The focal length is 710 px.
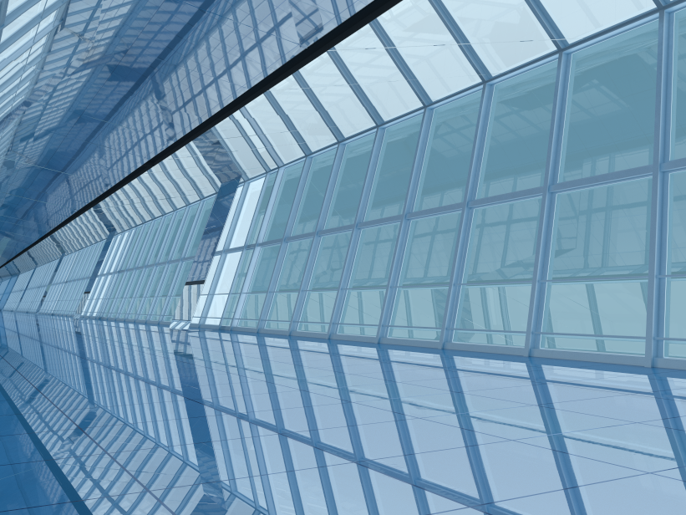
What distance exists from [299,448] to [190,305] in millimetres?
17548

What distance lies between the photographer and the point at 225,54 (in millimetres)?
8770

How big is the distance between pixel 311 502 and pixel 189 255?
45752 mm

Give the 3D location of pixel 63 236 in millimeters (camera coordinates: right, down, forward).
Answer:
(-13203, -1089, 35349)

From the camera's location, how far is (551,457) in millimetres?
4019

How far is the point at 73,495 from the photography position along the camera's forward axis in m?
3.54

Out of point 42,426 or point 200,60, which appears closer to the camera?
point 42,426

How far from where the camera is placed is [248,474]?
384 centimetres

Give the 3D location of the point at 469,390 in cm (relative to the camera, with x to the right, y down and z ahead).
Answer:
(110, 109, 680)

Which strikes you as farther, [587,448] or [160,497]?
[587,448]

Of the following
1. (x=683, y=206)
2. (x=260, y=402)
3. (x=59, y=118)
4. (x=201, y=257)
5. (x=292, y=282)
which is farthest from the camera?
(x=683, y=206)

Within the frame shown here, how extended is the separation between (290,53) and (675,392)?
5242 mm

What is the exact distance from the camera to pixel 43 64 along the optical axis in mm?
10286

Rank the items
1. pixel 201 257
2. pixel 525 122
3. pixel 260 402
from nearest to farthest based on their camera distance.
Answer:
pixel 260 402
pixel 201 257
pixel 525 122

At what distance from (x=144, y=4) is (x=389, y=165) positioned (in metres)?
35.0

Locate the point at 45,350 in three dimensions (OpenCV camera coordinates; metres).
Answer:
(-5.17, 1.49, 13.64)

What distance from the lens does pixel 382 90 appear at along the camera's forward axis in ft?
38.3

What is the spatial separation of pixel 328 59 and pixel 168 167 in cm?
890

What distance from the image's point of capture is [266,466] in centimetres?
401

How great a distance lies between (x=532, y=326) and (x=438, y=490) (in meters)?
7.15

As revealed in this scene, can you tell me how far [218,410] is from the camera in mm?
5917

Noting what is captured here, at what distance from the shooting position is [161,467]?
403 cm

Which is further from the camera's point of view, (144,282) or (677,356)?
(144,282)
